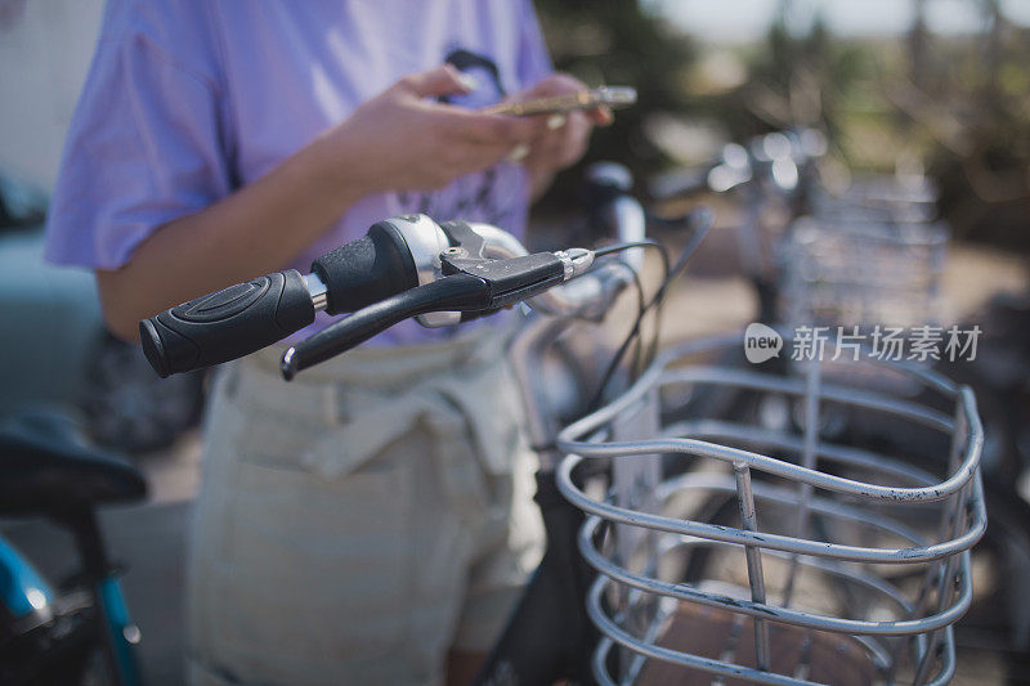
### I'd like the real length of the black handlebar grip seen at (227, 323), please. Use cm. Return JSON.
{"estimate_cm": 9.3}

### Before the grasp: does the black handlebar grip seen at (227, 323) fit within a 5cm grip aperture? Return JSON.
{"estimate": true}

### Say the depth of the brake lever seen at (443, 296). Use cm. Return JSON.
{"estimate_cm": 61.5}

